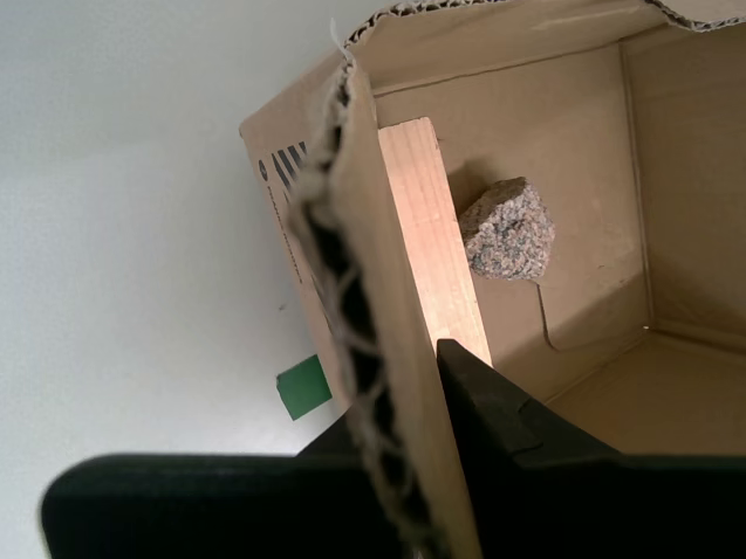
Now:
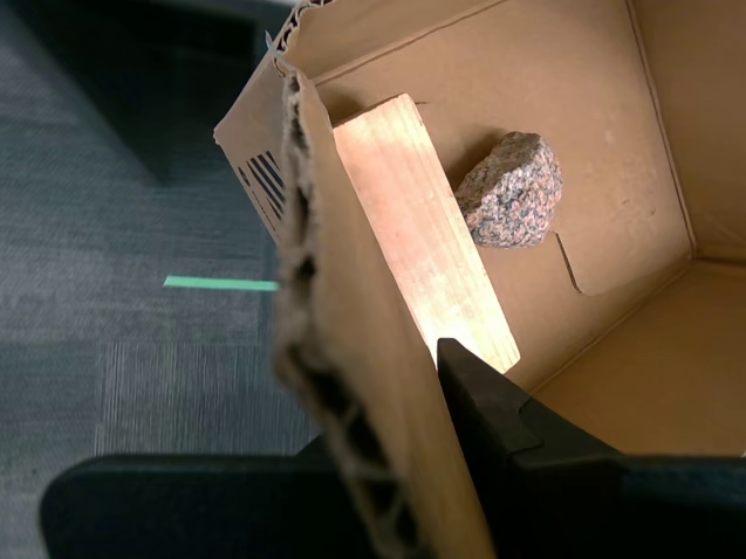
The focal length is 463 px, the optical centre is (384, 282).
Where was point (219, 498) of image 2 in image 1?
on the gripper
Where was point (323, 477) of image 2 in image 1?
on the gripper
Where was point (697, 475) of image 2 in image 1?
on the gripper
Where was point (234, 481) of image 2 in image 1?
on the gripper
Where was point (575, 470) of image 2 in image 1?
on the gripper
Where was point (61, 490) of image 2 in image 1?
on the gripper
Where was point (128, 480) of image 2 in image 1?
on the gripper
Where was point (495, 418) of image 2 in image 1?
on the gripper
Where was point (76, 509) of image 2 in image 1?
on the gripper
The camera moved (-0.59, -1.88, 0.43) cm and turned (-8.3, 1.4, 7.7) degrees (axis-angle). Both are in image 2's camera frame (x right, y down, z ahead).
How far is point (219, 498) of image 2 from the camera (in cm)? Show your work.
In image 1: it moves with the camera, so can't triangulate
Depth by eye ≈ 3.5 cm
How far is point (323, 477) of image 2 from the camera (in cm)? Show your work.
In image 1: it moves with the camera, so can't triangulate
Depth by eye ≈ 3.4 cm
